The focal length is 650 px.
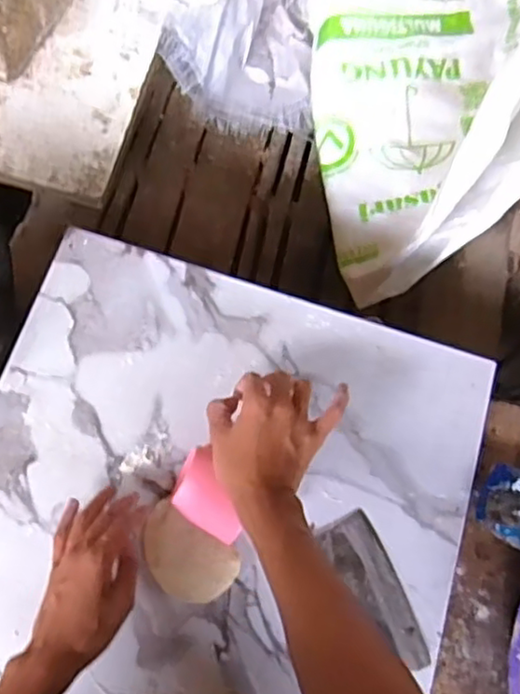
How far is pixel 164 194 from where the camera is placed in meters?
1.207

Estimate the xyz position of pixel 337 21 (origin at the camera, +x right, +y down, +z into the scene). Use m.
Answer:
(0.124, -0.533, 1.126)

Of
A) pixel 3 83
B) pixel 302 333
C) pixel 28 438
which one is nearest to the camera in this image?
pixel 28 438

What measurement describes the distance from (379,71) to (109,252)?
2.111ft

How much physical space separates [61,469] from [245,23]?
0.971m

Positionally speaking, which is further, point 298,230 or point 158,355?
point 298,230

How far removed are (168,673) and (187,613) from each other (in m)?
0.056

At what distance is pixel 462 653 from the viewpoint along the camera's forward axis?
0.630m

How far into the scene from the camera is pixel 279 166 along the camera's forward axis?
1.258 meters

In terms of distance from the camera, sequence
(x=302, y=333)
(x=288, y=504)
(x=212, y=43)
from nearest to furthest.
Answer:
1. (x=288, y=504)
2. (x=302, y=333)
3. (x=212, y=43)

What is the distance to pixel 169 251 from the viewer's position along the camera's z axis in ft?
3.831

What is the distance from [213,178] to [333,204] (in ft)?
0.884

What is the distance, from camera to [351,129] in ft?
3.588

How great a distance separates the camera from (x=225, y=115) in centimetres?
126.1

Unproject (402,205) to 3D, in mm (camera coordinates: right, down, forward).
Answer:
(224, -223, 1075)

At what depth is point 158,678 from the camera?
569mm

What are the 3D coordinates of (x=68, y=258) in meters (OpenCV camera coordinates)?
(-0.213, -0.097, 0.711)

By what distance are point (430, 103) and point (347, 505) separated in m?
0.758

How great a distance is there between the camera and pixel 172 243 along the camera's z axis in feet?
3.854

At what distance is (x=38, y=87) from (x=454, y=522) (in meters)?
0.891

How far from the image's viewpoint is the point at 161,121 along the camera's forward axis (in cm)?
124.8

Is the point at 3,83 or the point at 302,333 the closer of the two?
the point at 302,333

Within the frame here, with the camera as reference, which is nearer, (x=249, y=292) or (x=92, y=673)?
(x=92, y=673)
